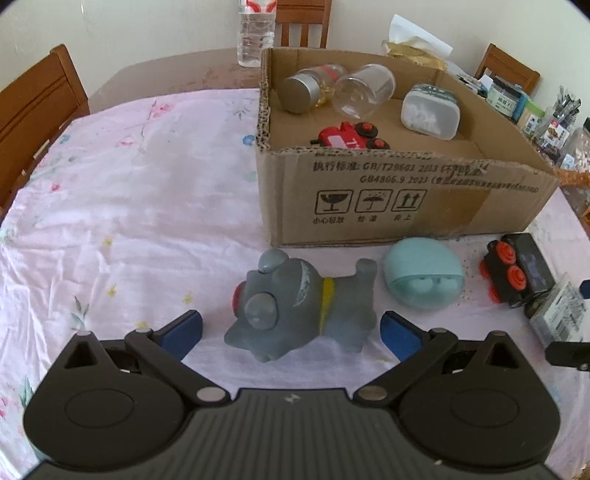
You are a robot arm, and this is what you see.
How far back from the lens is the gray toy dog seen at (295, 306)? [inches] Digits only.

4.6

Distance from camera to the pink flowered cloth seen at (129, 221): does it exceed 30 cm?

no

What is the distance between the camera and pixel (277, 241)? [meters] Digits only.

0.172

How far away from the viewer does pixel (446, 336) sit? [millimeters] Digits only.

84

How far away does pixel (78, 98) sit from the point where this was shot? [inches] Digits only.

13.8

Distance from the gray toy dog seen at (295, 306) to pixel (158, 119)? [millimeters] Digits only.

286

